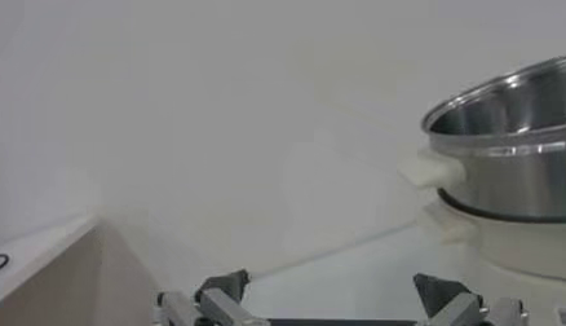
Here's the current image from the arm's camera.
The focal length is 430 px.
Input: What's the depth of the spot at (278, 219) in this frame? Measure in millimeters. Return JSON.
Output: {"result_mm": 721}
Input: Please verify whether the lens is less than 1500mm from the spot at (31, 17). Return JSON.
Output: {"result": true}
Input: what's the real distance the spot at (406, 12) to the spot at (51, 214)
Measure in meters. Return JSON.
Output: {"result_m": 0.669}
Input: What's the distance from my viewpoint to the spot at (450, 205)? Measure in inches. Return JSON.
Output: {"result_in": 15.9}
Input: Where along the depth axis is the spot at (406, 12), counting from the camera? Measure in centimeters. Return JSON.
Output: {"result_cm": 63.1}
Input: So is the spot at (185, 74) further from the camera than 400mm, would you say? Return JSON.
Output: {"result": true}
